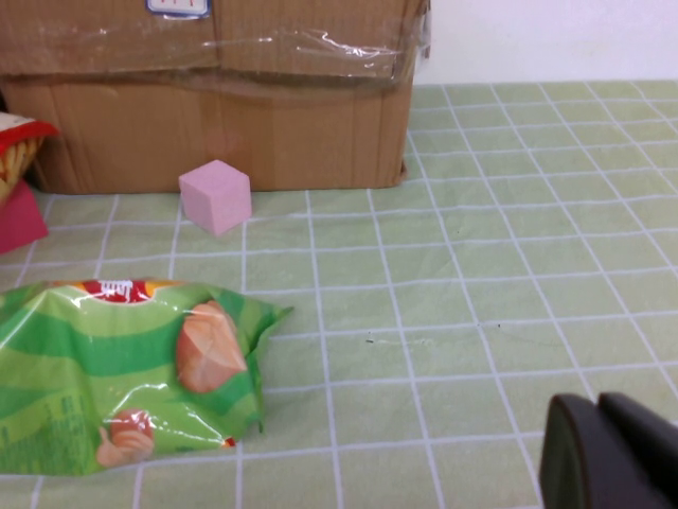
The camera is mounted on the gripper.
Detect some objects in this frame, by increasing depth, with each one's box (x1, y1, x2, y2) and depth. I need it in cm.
- green snack bag: [0, 281, 290, 475]; 29.9 cm
- brown cardboard box: [0, 0, 425, 78]; 42.0 cm
- pink cube: [179, 160, 252, 235]; 45.0 cm
- brown cardboard box: [2, 83, 411, 194]; 46.6 cm

